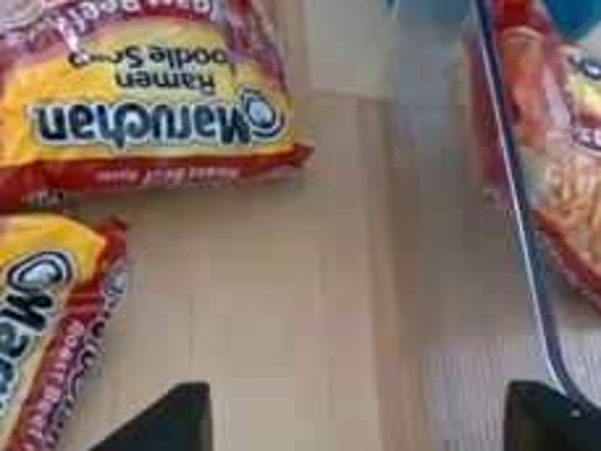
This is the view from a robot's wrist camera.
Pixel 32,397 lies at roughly 24.4 cm from the camera.
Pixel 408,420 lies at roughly 31.3 cm from the camera.
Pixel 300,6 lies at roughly 40.2 cm from the camera.
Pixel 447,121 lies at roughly 31.1 cm from the camera.
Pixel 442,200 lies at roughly 31.0 cm from the camera.
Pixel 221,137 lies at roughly 30.7 cm from the camera.
